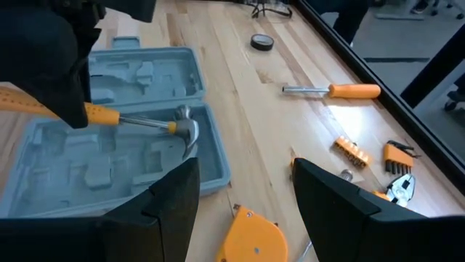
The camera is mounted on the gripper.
Q1. Would it be correct to say the orange handle located at x=344, y=91 sits farther from the lens than the hammer located at x=17, y=101?
A1. Yes

Q2. Moving straight at a fixed speed, which of the orange handle located at x=344, y=91 or the hammer located at x=17, y=101 would take the camera fewer seconds to touch?
A2. The hammer

Q3. Compared with the hammer located at x=17, y=101, which side edge of the frame is the orange handle located at x=344, y=91 closer to, right or left?
A3. Right

